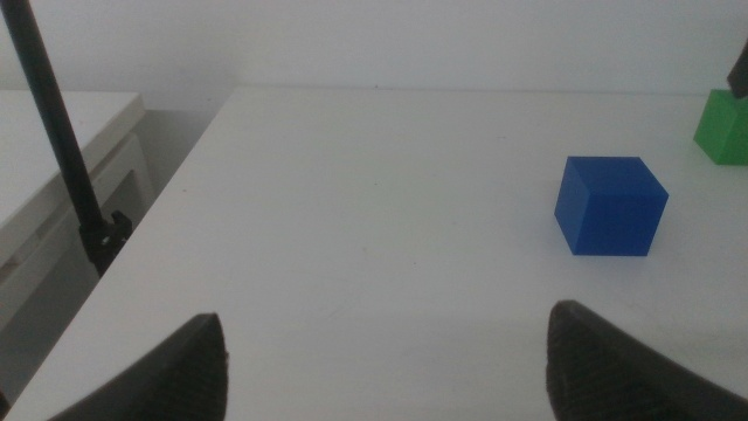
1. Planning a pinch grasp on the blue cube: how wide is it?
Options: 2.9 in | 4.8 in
2.9 in
